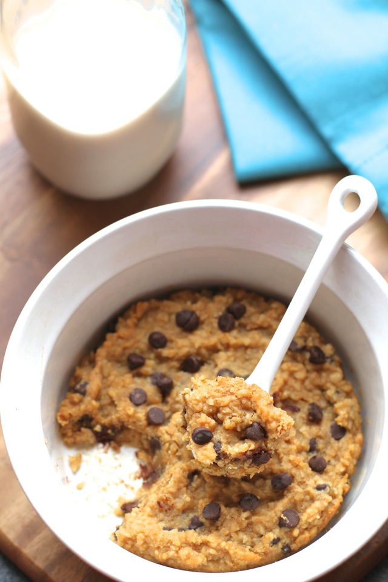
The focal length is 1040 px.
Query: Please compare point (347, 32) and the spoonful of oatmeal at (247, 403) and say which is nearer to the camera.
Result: spoonful of oatmeal at (247, 403)
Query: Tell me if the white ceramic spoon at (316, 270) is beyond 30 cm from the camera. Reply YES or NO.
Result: YES
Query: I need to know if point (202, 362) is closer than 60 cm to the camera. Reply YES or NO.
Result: YES
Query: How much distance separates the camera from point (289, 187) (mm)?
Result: 436
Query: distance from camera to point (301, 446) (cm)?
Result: 38.1
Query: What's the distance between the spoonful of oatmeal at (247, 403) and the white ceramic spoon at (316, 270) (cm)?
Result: 5.3
